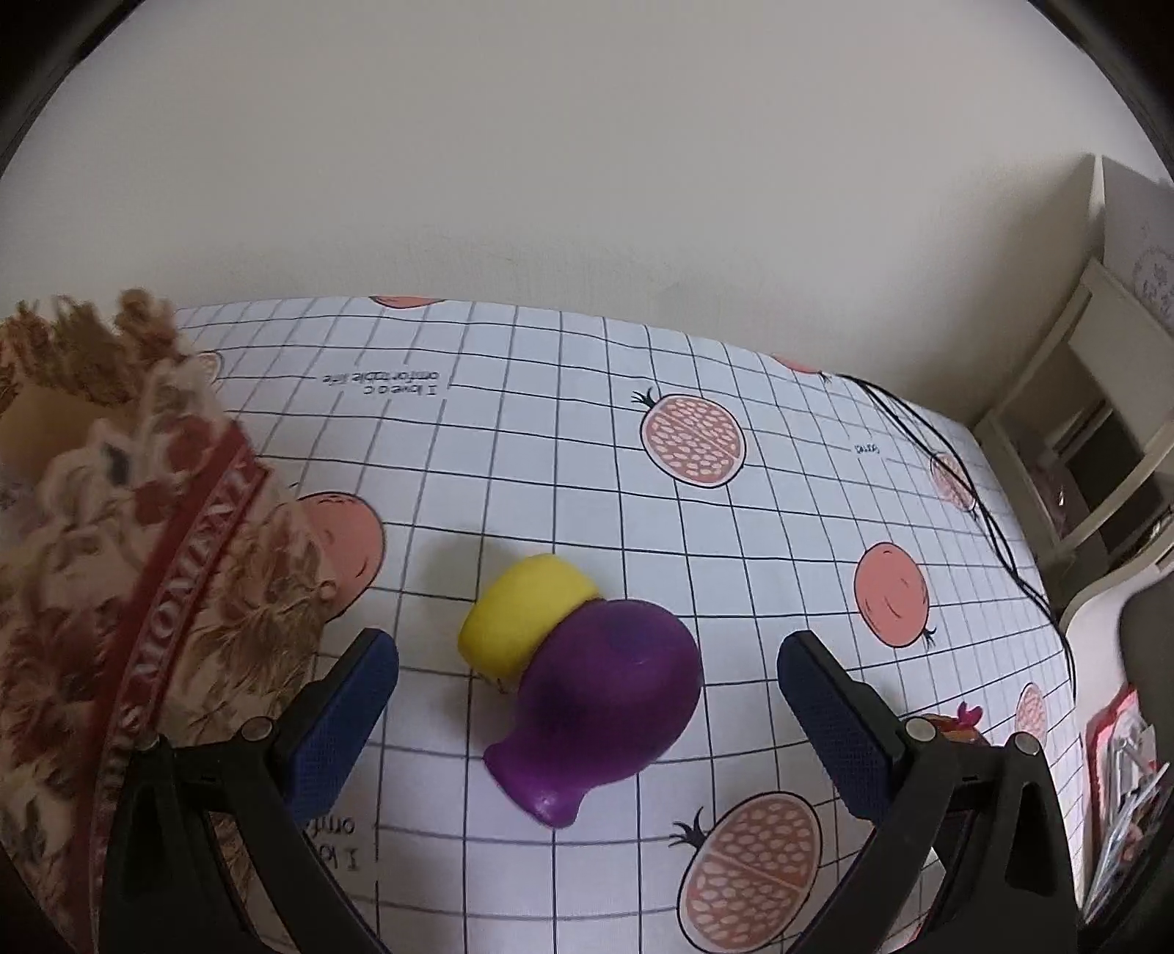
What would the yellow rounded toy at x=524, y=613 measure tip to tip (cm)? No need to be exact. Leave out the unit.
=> 4
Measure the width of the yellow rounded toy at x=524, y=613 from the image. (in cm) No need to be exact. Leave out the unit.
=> 2
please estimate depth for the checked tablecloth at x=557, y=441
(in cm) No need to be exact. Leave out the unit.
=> 22
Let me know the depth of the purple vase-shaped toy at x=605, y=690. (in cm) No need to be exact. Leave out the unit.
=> 10
